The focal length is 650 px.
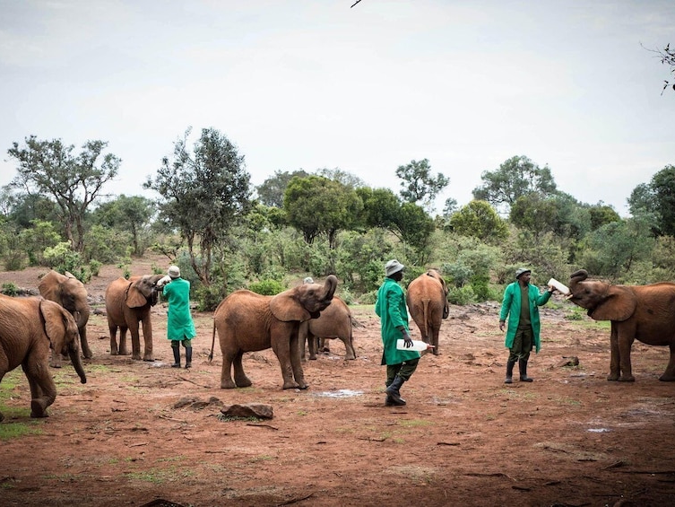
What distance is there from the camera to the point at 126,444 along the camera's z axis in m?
7.68

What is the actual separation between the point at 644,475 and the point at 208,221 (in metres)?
21.1

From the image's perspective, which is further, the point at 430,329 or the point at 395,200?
the point at 395,200

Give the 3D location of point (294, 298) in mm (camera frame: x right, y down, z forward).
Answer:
(-744, 774, 11269)

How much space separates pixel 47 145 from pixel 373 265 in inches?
888

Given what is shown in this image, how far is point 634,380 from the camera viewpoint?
37.5 feet

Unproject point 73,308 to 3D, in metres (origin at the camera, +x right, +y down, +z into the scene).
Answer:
(-5.74, 1.19, 14.16)

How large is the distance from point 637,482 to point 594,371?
747 cm

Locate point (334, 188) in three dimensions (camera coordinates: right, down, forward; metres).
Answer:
(-0.17, -3.95, 39.97)

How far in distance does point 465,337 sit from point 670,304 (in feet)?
28.2

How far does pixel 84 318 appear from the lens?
13.9 metres

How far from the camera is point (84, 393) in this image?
10714 millimetres

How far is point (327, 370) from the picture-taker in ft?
45.3

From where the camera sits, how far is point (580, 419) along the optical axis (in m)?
8.74

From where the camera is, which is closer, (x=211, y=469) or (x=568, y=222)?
(x=211, y=469)

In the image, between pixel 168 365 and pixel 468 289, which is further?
pixel 468 289

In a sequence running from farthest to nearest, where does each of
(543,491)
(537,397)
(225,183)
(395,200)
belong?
(395,200) → (225,183) → (537,397) → (543,491)

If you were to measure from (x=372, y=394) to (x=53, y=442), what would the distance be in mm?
5140

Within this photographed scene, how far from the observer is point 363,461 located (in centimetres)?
691

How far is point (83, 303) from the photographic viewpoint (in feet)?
46.3

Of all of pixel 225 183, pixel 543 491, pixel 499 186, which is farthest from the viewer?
pixel 499 186

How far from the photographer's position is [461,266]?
31.4 metres

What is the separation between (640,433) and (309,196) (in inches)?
1296
